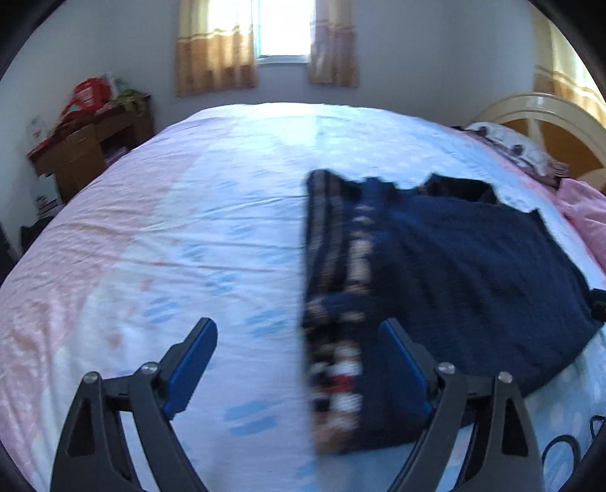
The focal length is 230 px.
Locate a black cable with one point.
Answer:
[574, 445]

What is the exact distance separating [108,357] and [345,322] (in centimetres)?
17.3

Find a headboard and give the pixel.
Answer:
(549, 117)

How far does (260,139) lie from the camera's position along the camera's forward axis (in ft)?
1.51

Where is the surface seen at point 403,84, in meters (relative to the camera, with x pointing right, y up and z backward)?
(0.930, 1.519, -1.435)

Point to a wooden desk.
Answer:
[91, 148]

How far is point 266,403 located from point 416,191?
11.51 inches

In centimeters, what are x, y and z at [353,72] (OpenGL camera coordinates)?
(45.9, 150.1, -138.9)

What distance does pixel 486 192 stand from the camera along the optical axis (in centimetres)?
27.3

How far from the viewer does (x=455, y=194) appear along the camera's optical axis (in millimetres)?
271

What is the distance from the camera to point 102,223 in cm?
23.7

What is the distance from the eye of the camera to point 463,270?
0.554 feet

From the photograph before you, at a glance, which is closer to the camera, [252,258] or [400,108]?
[252,258]

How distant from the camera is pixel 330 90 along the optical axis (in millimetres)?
1547

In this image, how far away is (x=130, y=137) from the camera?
138.4 centimetres

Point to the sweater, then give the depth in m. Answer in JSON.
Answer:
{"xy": [455, 273], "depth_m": 0.166}

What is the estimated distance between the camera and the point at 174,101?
151.2 centimetres

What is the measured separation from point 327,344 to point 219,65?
2.12 metres

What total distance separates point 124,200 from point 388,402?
40.0 cm

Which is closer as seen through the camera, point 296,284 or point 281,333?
point 281,333

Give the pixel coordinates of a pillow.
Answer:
(519, 148)

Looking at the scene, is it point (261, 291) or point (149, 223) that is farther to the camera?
point (149, 223)

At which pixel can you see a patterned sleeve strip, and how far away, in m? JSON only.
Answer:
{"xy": [341, 303], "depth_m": 0.146}
